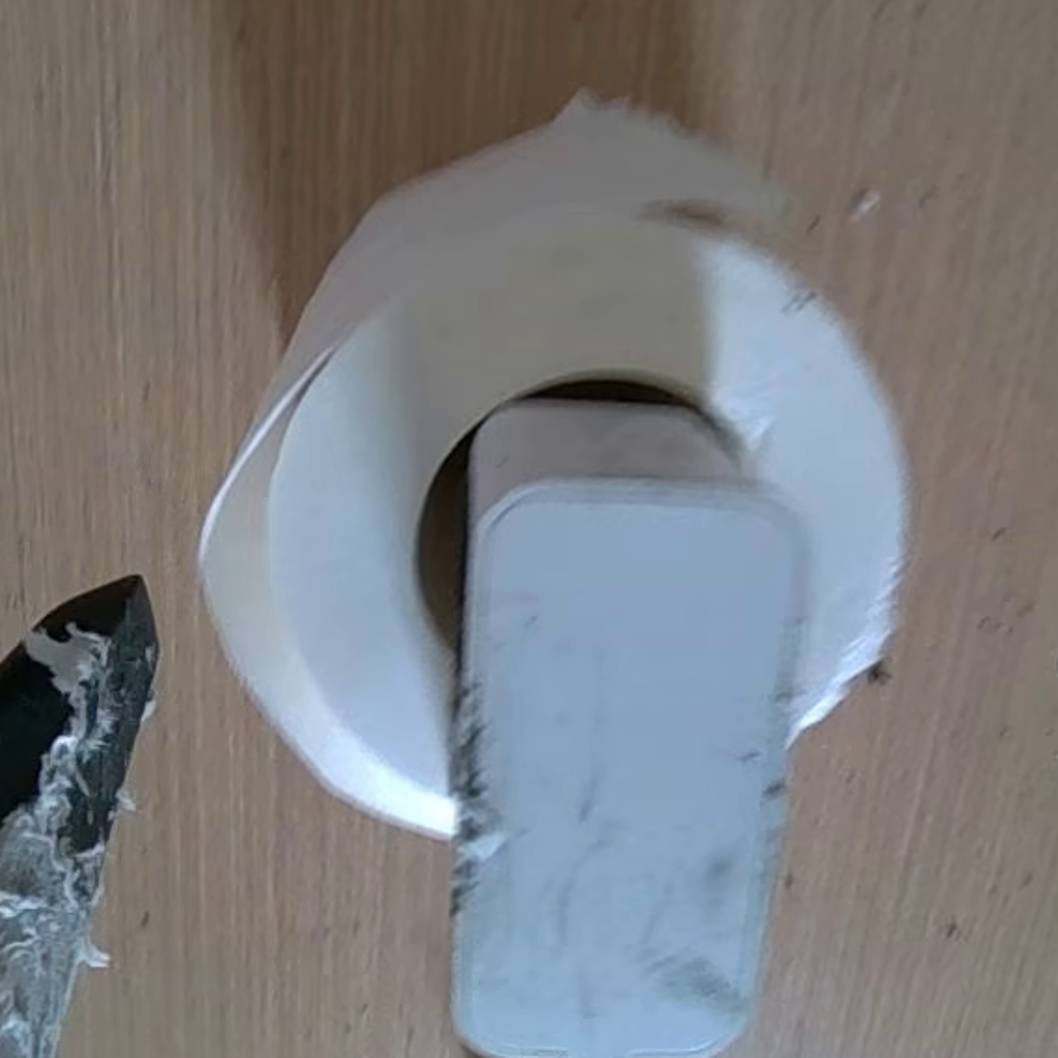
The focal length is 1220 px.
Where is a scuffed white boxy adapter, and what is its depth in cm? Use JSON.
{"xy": [636, 552], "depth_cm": 11.4}
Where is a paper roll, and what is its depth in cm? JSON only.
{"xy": [529, 276], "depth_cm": 14.7}
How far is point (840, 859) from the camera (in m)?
0.29
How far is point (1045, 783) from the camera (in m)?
0.28
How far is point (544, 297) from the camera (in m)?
0.15
